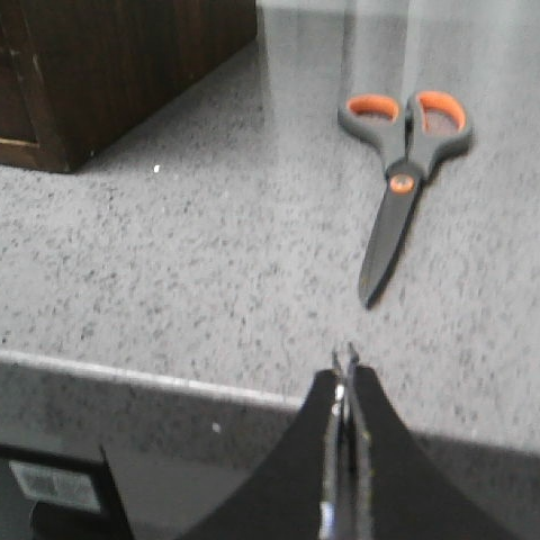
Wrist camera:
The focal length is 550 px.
Q1. Would the centre of the photo get closer to the scissors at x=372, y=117 if the scissors were nudged slightly leftward?
A) no
B) yes
A1. B)

Q2. Suppose the scissors gets nudged to the left in the picture; would it end up more centred?
A) no
B) yes
A2. B)

Q3. Moving the drawer at x=5, y=111 away from the photo's centre by pulling: which side is the puller on, right or left?
A) left
B) right
A3. A)

